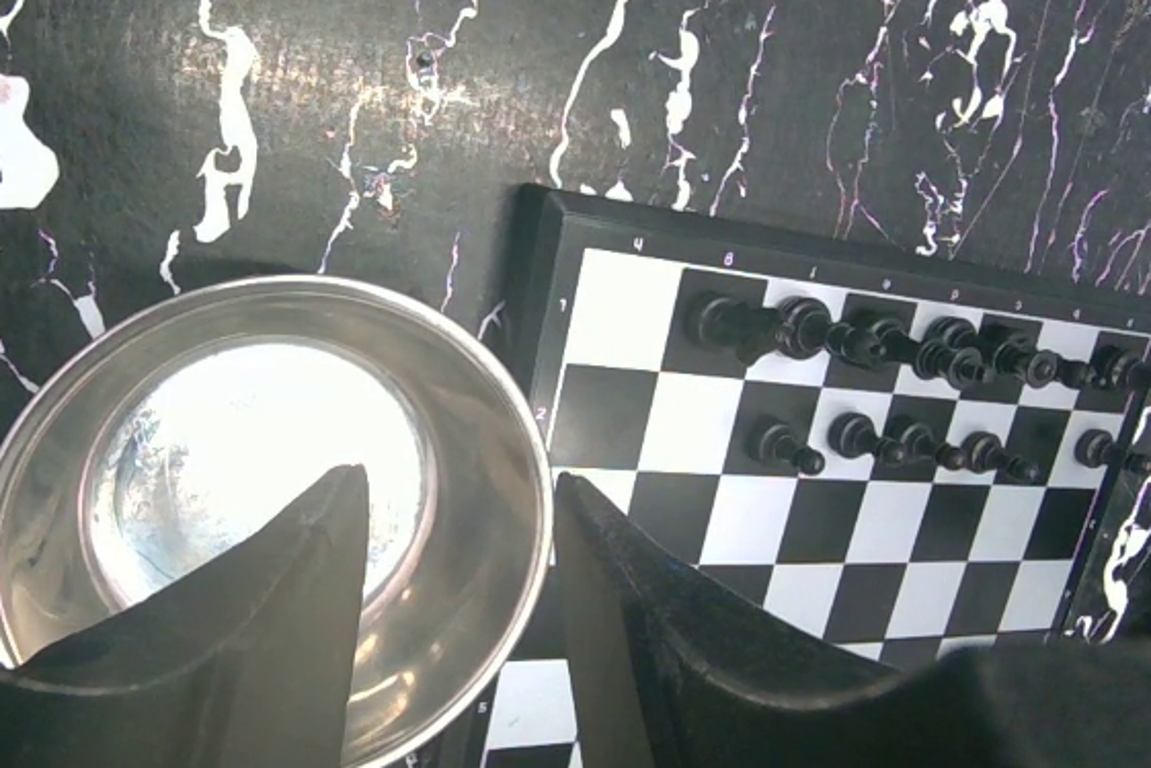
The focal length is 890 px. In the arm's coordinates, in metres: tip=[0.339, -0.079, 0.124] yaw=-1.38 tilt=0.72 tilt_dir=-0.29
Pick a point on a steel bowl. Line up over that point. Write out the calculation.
Steel bowl: at (278, 378)
Where the gripper would land: (321, 361)
Error right in the image ≈ -0.012 m
Error up in the image ≈ -0.004 m
Image right, in the arm's axes = (cos(yaw), sin(yaw)) = (cos(-1.38), sin(-1.38)) = (0.190, -0.982)
Image up, in the arm's axes = (-sin(yaw), cos(yaw)) = (0.982, 0.190)
Move = error right × image right + error up × image up = -0.012 × (0.190, -0.982) + (-0.004) × (0.982, 0.190) = (-0.006, 0.011) m
Goal = tip + move = (0.339, -0.079) + (-0.006, 0.011) = (0.333, -0.068) m
Length of the move = √((-0.006)² + 0.011²) = 0.013 m
Already lined up (within 0.02 m)? 0.013 < 0.02, so yes
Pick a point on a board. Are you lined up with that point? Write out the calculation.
Board: at (911, 559)
Where the gripper would land: (321, 361)
Error right in the image ≈ 0.215 m
Error up in the image ≈ -0.089 m
Image right, in the arm's axes = (cos(yaw), sin(yaw)) = (cos(-1.38), sin(-1.38)) = (0.190, -0.982)
Image up, in the arm's axes = (-sin(yaw), cos(yaw)) = (0.982, 0.190)
Move = error right × image right + error up × image up = 0.215 × (0.190, -0.982) + (-0.089) × (0.982, 0.190) = (-0.047, -0.228) m
Goal = tip + move = (0.339, -0.079) + (-0.047, -0.228) = (0.292, -0.307) m
Length of the move = √((-0.047)² + (-0.228)²) = 0.233 m
Lined up (within 0.02 m)? 0.233 ≥ 0.02, so no
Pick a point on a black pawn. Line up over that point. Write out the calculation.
Black pawn: at (778, 446)
Where the gripper would land: (321, 361)
Error right in the image ≈ 0.144 m
Error up in the image ≈ -0.036 m
Image right, in the arm's axes = (cos(yaw), sin(yaw)) = (cos(-1.38), sin(-1.38)) = (0.190, -0.982)
Image up, in the arm's axes = (-sin(yaw), cos(yaw)) = (0.982, 0.190)
Move = error right × image right + error up × image up = 0.144 × (0.190, -0.982) + (-0.036) × (0.982, 0.190) = (-0.008, -0.148) m
Goal = tip + move = (0.339, -0.079) + (-0.008, -0.148) = (0.331, -0.227) m
Length of the move = √((-0.008)² + (-0.148)²) = 0.148 m
Already lined up (within 0.02 m)? 0.148 ≥ 0.02, so no
